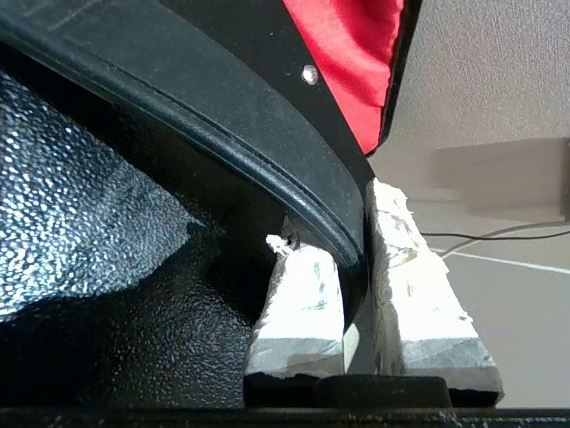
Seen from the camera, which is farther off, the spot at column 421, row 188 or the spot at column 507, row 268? the spot at column 507, row 268
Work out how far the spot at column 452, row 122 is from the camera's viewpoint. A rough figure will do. 13 inches
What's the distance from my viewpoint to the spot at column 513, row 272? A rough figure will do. 24 inches
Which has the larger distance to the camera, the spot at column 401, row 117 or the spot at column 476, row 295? the spot at column 476, row 295
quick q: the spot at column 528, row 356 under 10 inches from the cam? no
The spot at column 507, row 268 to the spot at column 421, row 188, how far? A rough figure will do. 11 inches
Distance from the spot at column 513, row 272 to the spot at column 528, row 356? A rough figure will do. 5 inches
